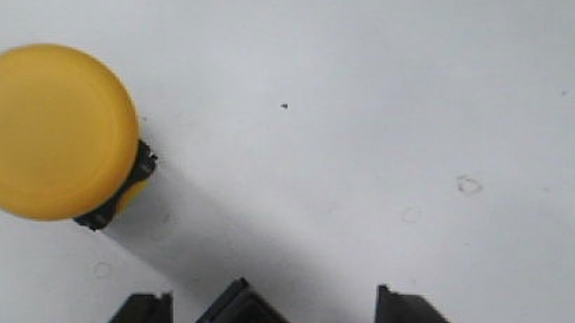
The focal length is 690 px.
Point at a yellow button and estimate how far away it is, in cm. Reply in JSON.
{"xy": [45, 117], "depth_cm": 15.1}
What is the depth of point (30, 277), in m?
0.221
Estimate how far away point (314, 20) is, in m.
0.239
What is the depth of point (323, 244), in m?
0.234
